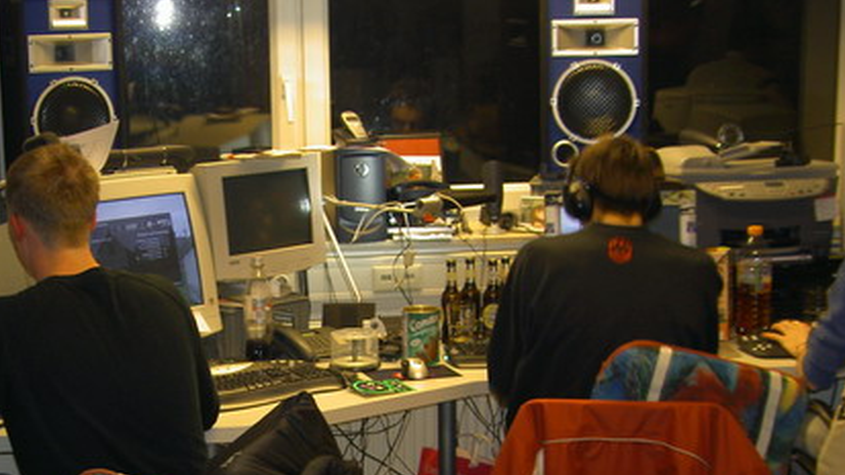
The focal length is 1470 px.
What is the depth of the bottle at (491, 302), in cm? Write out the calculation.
Endpoints: (495, 257), (486, 337)
Actual size ≈ 22.0 cm
Size in the image = √((495 - 486)² + (337 - 257)²) = 81 px
Depth = focal length · actual size / size in the image = 1470 · 22.0 / 81 = 399.3 cm
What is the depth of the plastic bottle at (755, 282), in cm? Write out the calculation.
Endpoints: (754, 225), (751, 337)
Actual size ≈ 30.2 cm
Size in the image = √((754 - 751)² + (337 - 225)²) = 112 px
Depth = focal length · actual size / size in the image = 1470 · 30.2 / 112 = 396.4 cm
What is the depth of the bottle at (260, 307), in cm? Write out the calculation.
Endpoints: (257, 256), (257, 359)
Actual size ≈ 28.1 cm
Size in the image = 359 - 256 = 103 px
Depth = focal length · actual size / size in the image = 1470 · 28.1 / 103 = 401.0 cm
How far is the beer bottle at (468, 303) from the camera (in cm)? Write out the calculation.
Endpoints: (470, 258), (469, 339)
Actual size ≈ 22.0 cm
Size in the image = √((470 - 469)² + (339 - 258)²) = 81 px
Depth = focal length · actual size / size in the image = 1470 · 22.0 / 81 = 399.3 cm
